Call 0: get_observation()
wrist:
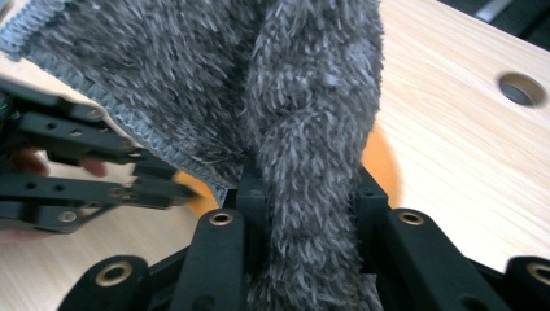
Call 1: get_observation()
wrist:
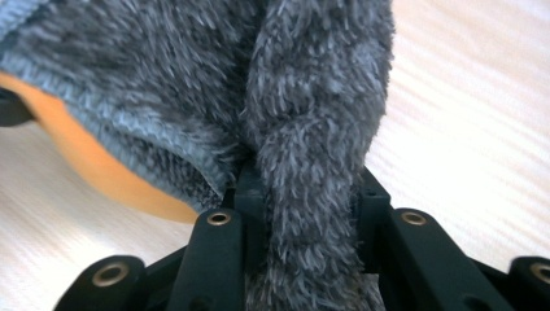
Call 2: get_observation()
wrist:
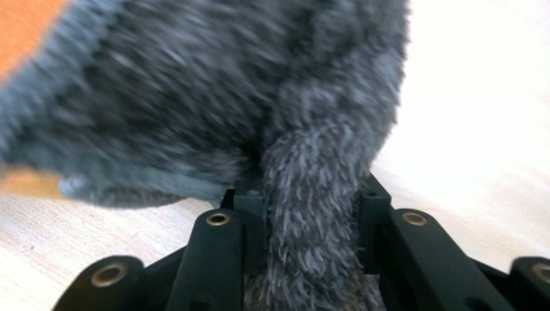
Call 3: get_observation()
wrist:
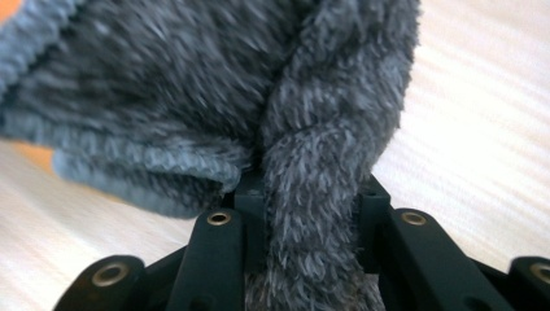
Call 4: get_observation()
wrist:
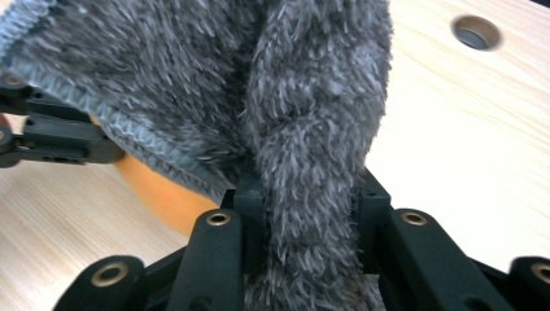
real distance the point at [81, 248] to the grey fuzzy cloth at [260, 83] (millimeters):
188
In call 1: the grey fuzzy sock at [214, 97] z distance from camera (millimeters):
93
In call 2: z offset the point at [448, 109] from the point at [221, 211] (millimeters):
55
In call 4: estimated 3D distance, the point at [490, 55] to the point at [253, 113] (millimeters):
301
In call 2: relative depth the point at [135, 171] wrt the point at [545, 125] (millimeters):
-48
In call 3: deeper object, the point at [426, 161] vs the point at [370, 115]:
point at [426, 161]
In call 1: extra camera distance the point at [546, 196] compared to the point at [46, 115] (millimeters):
73
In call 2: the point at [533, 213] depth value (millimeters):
125
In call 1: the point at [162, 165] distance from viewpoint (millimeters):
94
